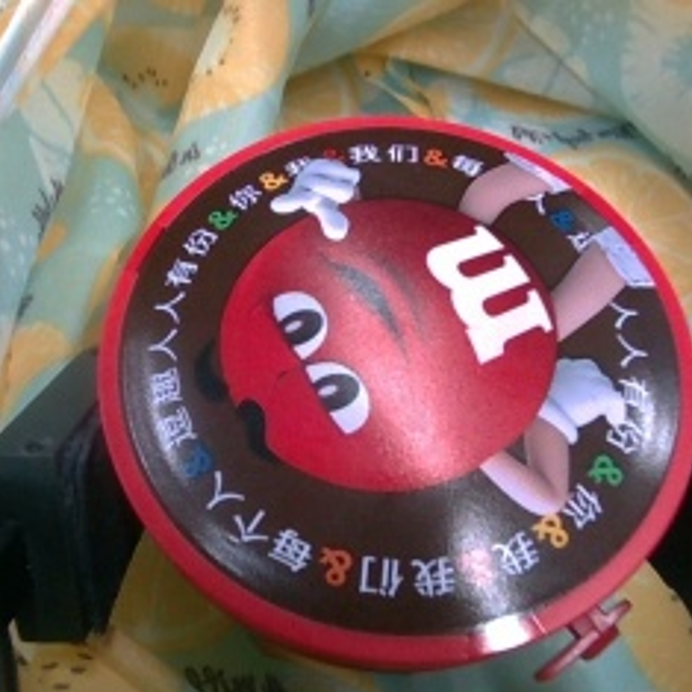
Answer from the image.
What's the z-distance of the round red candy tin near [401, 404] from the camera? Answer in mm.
Roughly 70 millimeters.
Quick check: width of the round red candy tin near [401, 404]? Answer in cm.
I'd estimate 6.6 centimeters.
